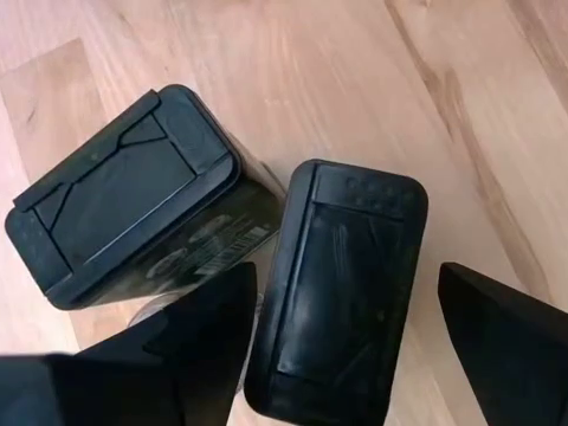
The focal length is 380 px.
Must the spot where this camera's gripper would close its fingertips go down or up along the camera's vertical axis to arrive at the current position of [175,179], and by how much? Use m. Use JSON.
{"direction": "up", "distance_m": 0.028}

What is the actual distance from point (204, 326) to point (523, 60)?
0.552 feet

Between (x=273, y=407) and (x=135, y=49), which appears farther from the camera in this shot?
(x=135, y=49)

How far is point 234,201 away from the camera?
3.92 inches

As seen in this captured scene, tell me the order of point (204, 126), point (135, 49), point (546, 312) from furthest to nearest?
point (135, 49) → point (204, 126) → point (546, 312)

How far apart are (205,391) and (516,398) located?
0.059 meters

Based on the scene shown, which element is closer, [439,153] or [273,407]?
[273,407]

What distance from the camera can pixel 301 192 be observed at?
0.085 m

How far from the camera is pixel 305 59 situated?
0.574ft

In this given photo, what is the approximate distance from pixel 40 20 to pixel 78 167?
157 millimetres

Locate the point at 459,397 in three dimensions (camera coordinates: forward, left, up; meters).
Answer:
(0.145, -0.070, -0.073)

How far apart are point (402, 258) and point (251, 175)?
4.2 centimetres

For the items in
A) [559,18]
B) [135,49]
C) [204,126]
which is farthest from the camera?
[135,49]

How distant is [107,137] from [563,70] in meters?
0.175

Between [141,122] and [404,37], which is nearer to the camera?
[141,122]

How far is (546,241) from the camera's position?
0.478 feet

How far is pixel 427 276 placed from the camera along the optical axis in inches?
6.04

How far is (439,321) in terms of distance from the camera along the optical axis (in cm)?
15.0

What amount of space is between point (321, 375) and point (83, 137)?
16.9 centimetres

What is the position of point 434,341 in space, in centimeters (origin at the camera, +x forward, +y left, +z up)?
(15.0, -6.1, -5.2)

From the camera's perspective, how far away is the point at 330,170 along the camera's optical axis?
0.084m

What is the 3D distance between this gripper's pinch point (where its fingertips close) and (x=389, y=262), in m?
0.031

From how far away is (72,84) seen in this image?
0.197 metres

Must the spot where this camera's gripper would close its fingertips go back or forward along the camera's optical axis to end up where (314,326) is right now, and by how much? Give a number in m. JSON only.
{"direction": "back", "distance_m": 0.029}

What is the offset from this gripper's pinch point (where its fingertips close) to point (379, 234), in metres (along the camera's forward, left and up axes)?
(-0.028, -0.001, 0.016)

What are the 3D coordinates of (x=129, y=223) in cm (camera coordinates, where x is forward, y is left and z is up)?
(9.1, 3.5, -0.2)

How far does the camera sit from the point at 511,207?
0.150m
